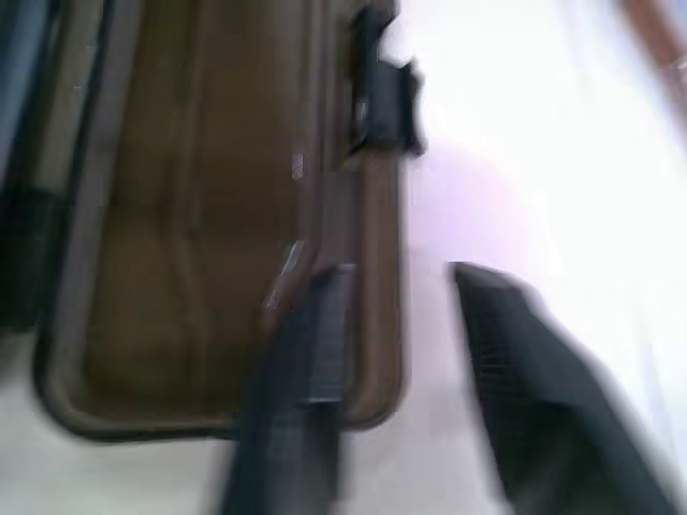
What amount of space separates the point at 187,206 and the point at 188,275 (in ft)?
0.05

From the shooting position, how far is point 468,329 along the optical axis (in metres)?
0.09

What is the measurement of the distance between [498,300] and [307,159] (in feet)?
0.21

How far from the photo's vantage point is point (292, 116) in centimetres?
11.7

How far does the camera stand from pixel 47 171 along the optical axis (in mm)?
96

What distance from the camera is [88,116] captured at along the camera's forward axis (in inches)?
3.96

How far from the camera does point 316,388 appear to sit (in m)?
0.06

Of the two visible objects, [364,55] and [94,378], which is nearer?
[94,378]

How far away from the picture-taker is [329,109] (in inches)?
4.78

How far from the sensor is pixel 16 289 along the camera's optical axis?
8.6 cm

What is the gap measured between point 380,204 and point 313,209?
19 mm

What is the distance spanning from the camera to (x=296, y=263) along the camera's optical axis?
0.348ft

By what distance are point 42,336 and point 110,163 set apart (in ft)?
0.12

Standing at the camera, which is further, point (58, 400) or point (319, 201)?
point (319, 201)

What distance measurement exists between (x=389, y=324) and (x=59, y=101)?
0.10 m

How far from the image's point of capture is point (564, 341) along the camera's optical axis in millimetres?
69

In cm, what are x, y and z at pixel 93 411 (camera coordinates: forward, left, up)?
(7.5, 4.4, -2.8)

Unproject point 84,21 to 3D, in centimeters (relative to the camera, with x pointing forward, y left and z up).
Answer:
(10.7, 6.5, 6.0)

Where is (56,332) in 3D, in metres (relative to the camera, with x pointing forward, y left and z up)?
(0.076, 0.051, -0.014)

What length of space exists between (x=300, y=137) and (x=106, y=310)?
6.5 centimetres

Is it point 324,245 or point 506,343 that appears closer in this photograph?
point 506,343
